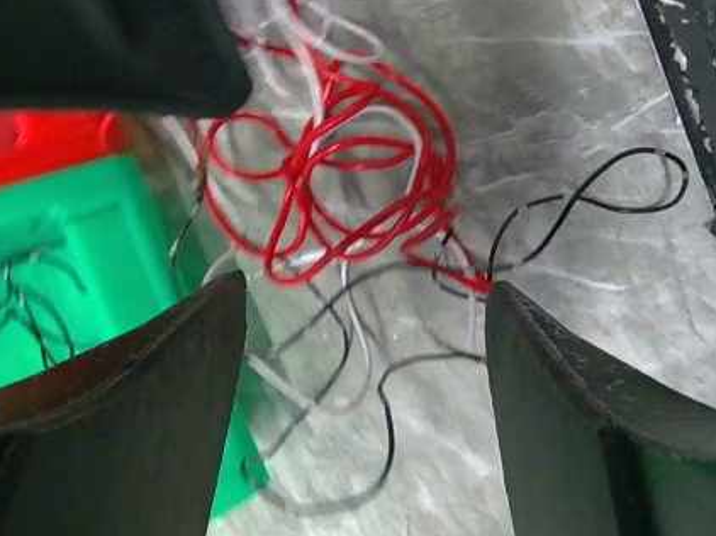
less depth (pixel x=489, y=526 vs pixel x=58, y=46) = pixel x=58, y=46
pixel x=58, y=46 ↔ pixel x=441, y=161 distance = 11.7 centimetres
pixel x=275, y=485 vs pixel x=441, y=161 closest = pixel x=441, y=161
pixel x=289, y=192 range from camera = 21.4 centimetres
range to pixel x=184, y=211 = 24.9 centimetres
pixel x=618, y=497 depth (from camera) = 6.4 centimetres
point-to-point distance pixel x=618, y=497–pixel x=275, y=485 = 21.1 centimetres
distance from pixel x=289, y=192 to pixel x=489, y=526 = 13.0 centimetres
